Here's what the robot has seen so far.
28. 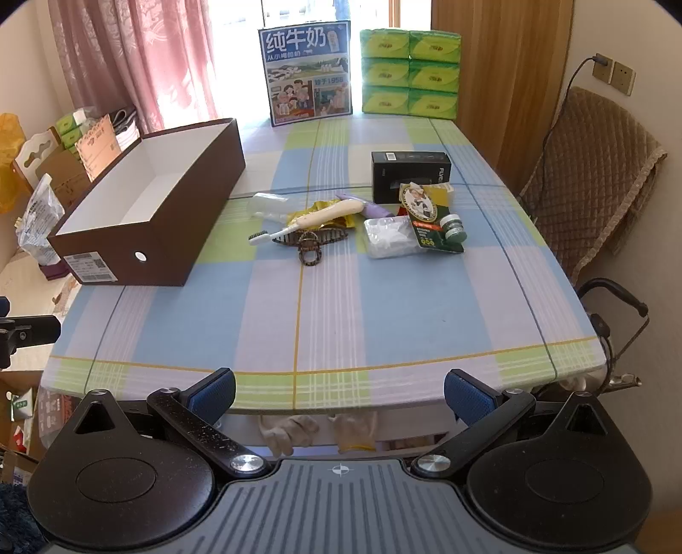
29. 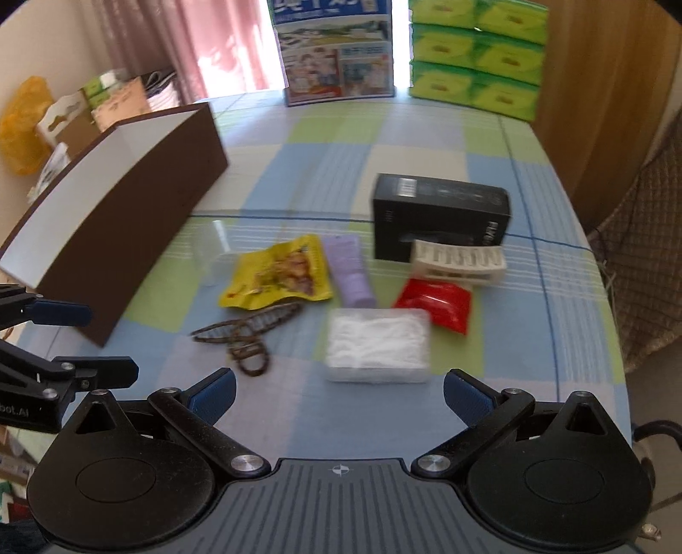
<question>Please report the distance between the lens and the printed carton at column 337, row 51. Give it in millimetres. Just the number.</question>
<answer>464</answer>
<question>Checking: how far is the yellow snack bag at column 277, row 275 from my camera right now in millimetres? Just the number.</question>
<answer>309</answer>
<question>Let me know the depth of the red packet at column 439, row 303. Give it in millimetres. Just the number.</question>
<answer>258</answer>
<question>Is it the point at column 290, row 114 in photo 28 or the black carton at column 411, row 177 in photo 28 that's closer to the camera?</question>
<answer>black carton at column 411, row 177 in photo 28</answer>
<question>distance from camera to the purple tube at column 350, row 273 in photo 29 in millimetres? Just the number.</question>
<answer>288</answer>
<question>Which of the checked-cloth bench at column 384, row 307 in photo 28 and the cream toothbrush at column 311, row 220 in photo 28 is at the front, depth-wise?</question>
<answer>checked-cloth bench</answer>
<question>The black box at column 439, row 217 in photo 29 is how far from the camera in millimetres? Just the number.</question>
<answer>264</answer>
